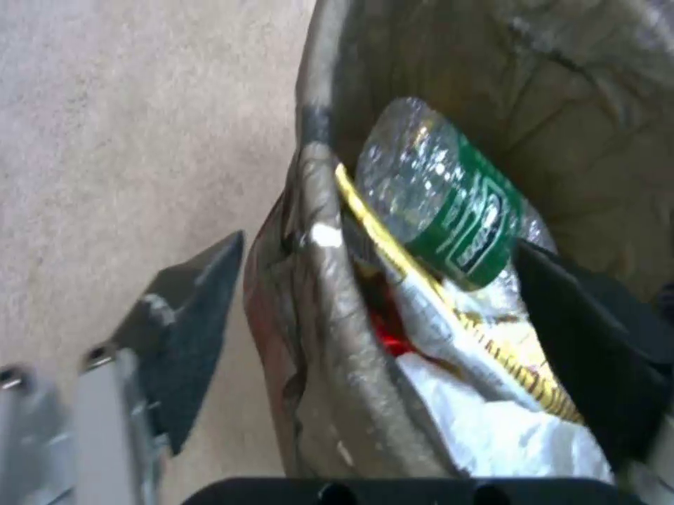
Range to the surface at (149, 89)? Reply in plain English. The camera sees the surface at (149, 89) at a depth of 36.1 cm.
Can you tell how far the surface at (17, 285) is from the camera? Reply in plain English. In this image, the depth of the surface at (17, 285) is roughly 28.7 cm.
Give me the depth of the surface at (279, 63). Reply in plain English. The z-distance from the camera to the surface at (279, 63) is 41.9 cm.
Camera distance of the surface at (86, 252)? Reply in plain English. Seen from the camera, the surface at (86, 252) lies at a depth of 30.8 cm.
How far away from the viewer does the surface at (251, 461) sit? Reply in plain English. The surface at (251, 461) has a depth from the camera of 32.1 cm.
